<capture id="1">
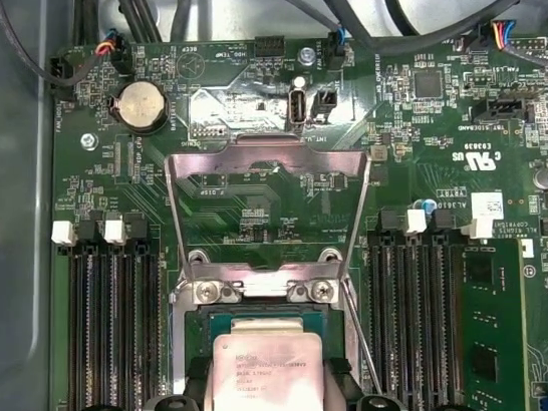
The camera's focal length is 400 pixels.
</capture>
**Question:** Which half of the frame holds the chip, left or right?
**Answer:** Right

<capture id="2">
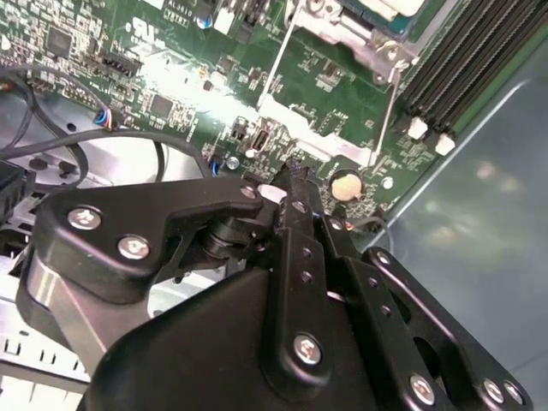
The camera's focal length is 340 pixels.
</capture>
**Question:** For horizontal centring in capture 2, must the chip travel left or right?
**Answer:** Right

